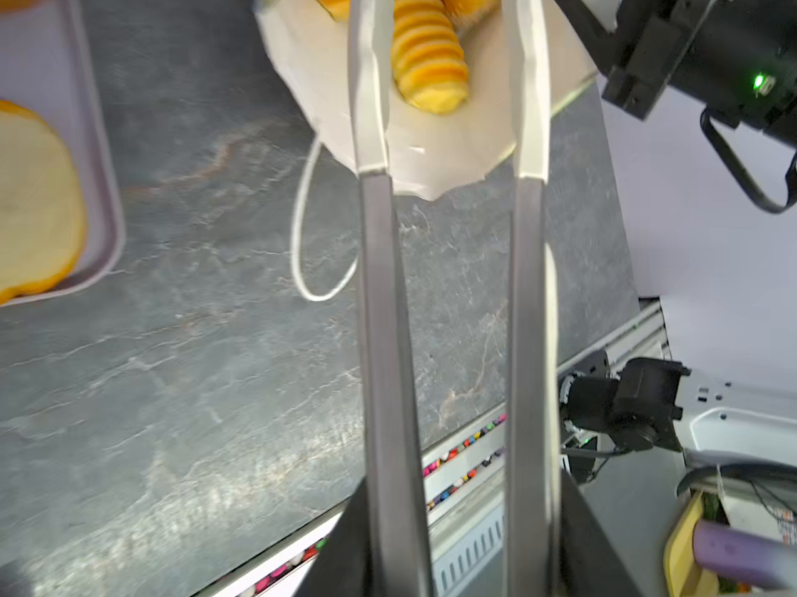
To bring the tool in line with the lilac tray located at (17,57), nudge it left.
Looking down the gripper's axis, the fingertips are behind the lilac tray by 0.205 m.
